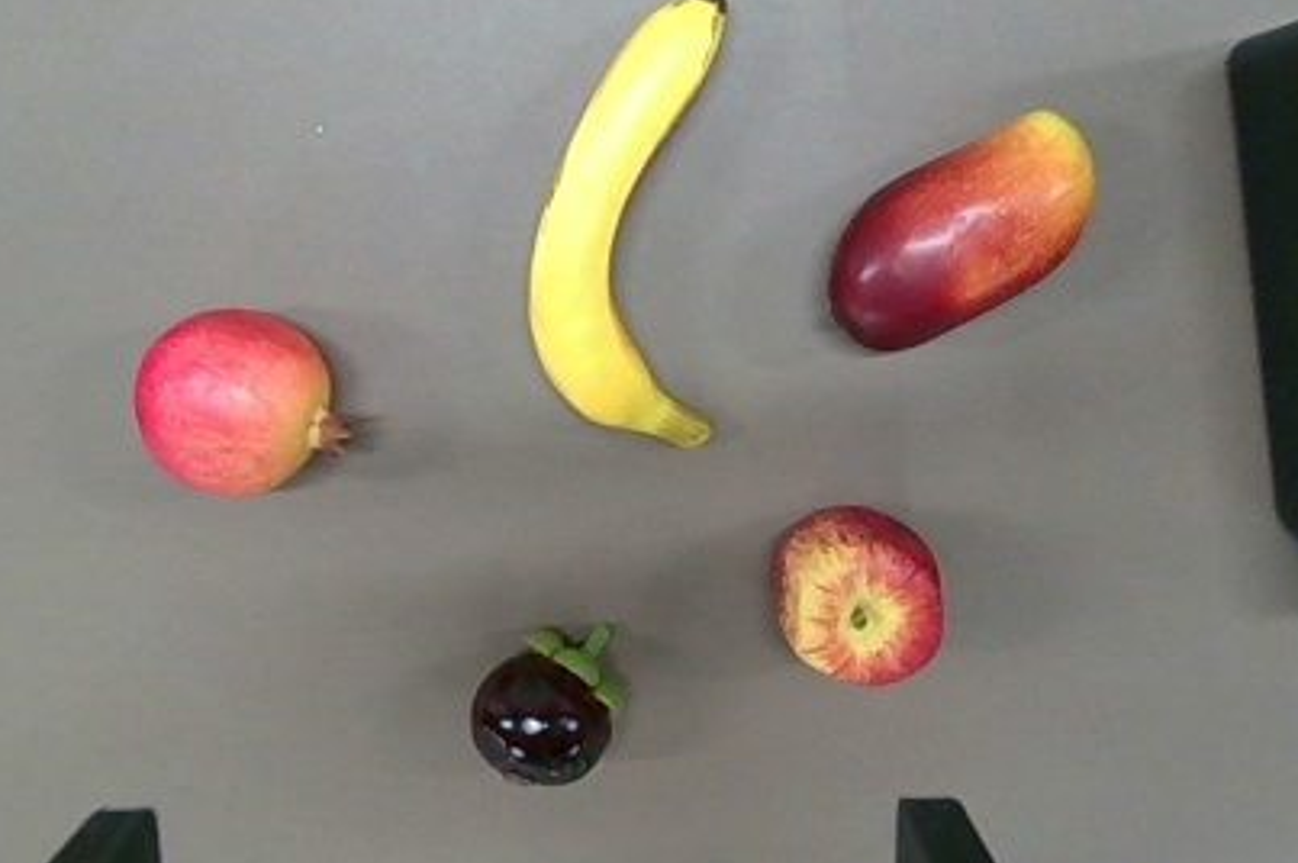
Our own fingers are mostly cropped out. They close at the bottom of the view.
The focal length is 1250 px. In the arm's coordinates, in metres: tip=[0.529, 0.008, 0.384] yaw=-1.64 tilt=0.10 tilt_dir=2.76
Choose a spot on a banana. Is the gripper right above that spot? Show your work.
Banana: pixel (587, 349)
Where the gripper would land: (619, 349)
Offset right in the image ≈ -0.013 m
Offset up in the image ≈ 0.001 m
Image right, in the arm's axes = (cos(yaw), sin(yaw)) = (cos(-1.64), sin(-1.64)) = (-0.069, -0.998)
Image up, in the arm's axes = (-sin(yaw), cos(yaw)) = (0.998, -0.069)
Move = offset right × image right + offset up × image up = -0.013 × (-0.069, -0.998) + 0.001 × (0.998, -0.069) = (0.002, 0.013) m
Target = tip + move = (0.529, 0.008) + (0.002, 0.013) = (0.531, 0.021) m
Length of the move = √(0.002² + 0.013²) = 0.013 m
Lined up (within 0.02 m)? 0.013 < 0.02, so yes
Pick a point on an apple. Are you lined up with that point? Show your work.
Apple: pixel (858, 581)
Where the gripper would land: (619, 349)
Offset right in the image ≈ 0.094 m
Offset up in the image ≈ -0.087 m
Image right, in the arm's axes = (cos(yaw), sin(yaw)) = (cos(-1.64), sin(-1.64)) = (-0.069, -0.998)
Image up, in the arm's axes = (-sin(yaw), cos(yaw)) = (0.998, -0.069)
Move = offset right × image right + offset up × image up = 0.094 × (-0.069, -0.998) + (-0.087) × (0.998, -0.069) = (-0.093, -0.088) m
Target = tip + move = (0.529, 0.008) + (-0.093, -0.088) = (0.436, -0.080) m
Length of the move = √((-0.093)² + (-0.088)²) = 0.128 m
Lined up (within 0.02 m)? 0.128 ≥ 0.02, so no
